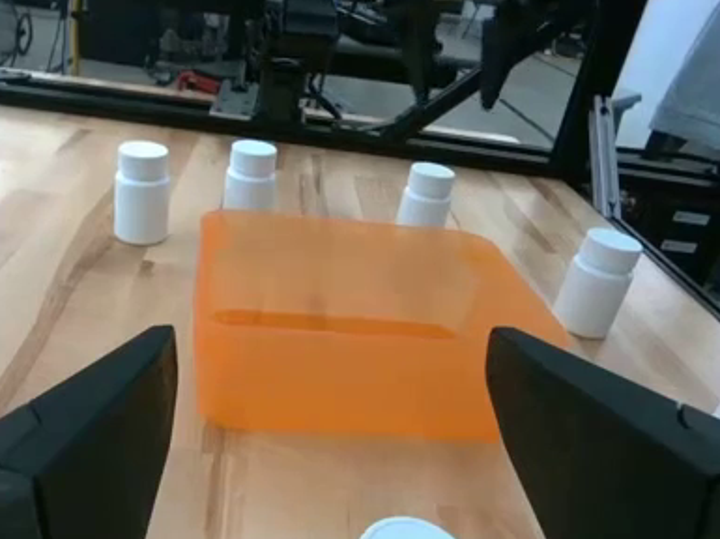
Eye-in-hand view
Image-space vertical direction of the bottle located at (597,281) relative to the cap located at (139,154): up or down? down
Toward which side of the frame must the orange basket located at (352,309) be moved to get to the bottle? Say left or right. right
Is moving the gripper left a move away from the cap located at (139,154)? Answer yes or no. No.
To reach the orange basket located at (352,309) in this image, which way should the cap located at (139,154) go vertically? down
